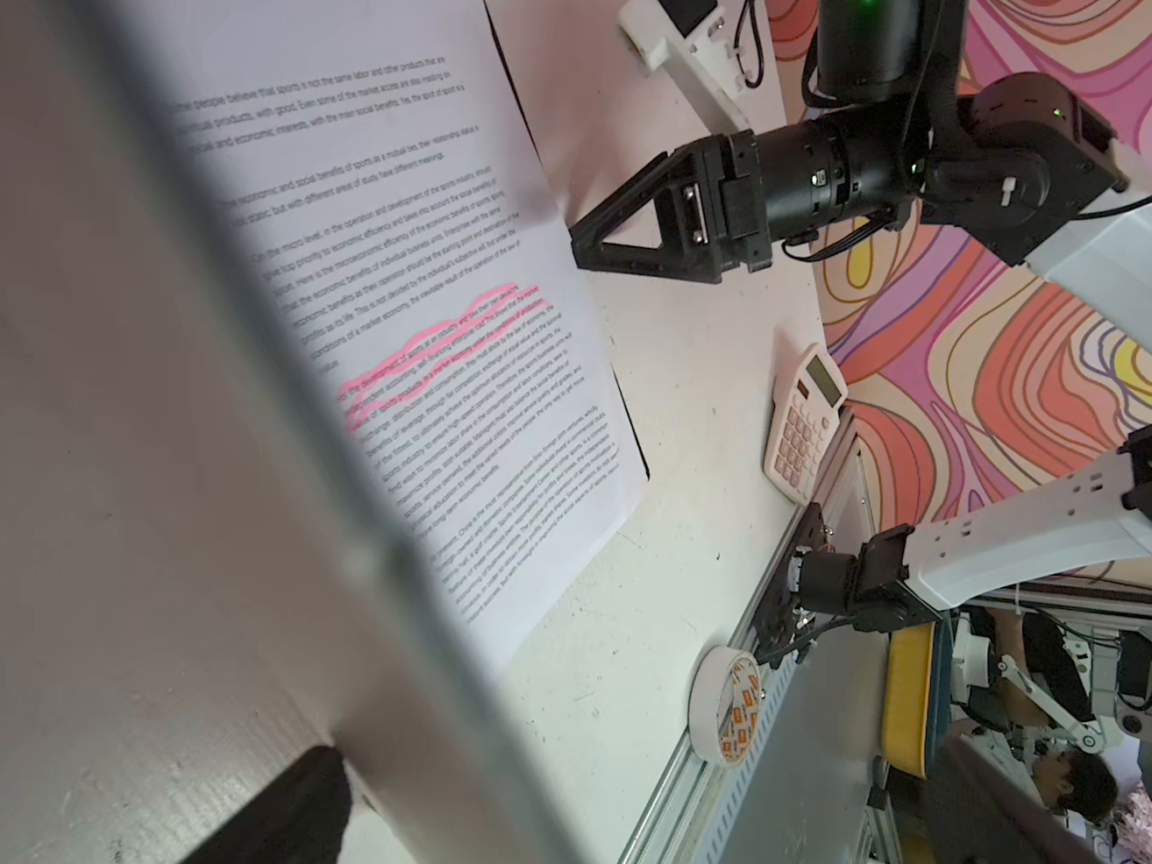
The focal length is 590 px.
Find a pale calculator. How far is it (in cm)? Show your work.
Position in the image: (806, 423)
Opposite edges: (779, 487), (826, 350)
Size in pixels = √((826 − 779)² + (487 − 350)²) = 145 px
Real size ≈ 15.0 cm
Distance = focal length × real size ÷ size in pixels = 590 × 15.0 ÷ 145 = 61.0 cm
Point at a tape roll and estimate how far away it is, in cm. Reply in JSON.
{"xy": [729, 705], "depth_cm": 49.4}
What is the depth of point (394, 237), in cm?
27.3
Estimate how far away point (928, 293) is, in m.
0.734
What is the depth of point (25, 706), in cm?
17.4
